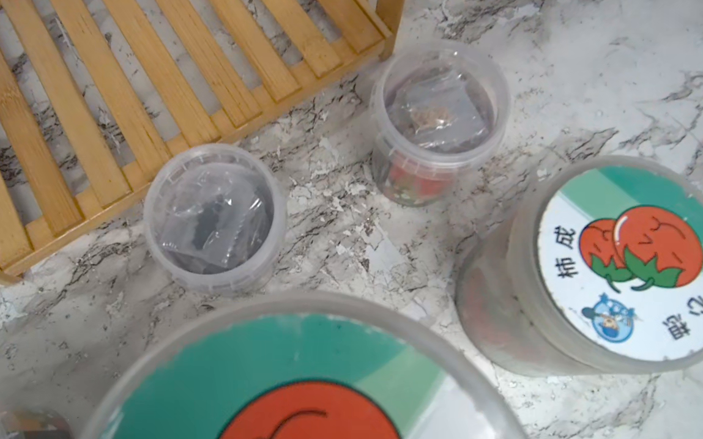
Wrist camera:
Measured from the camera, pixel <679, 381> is 25 centimetres away.
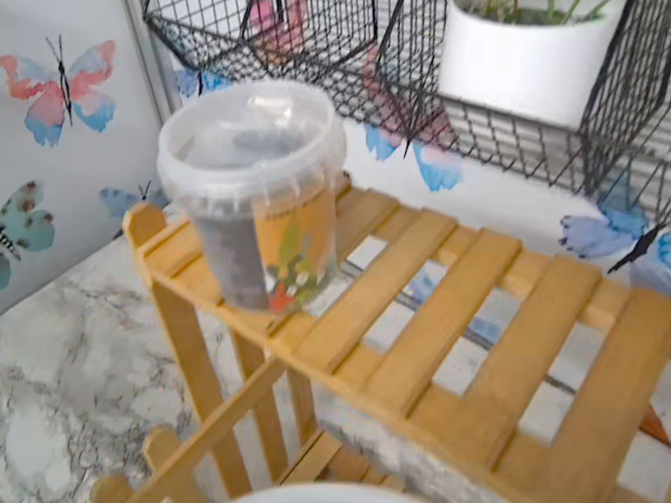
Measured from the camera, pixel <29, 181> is 68 centimetres away.
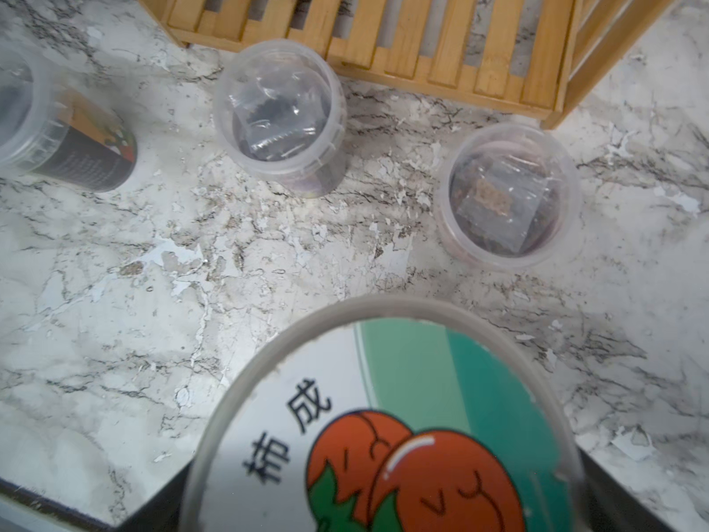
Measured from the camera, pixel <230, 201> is 23 centimetres away.
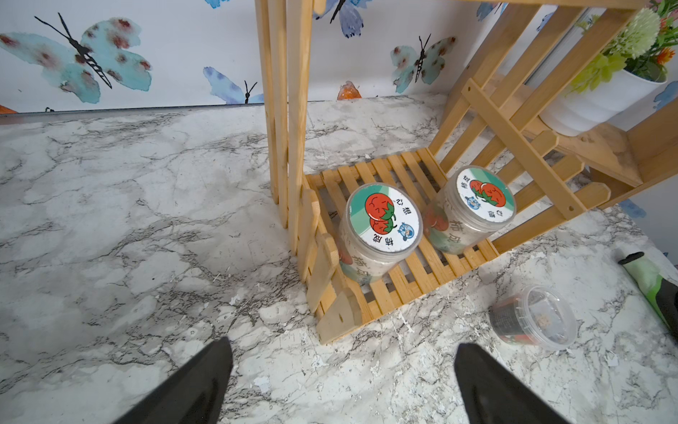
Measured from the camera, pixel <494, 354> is 31 centimetres away.
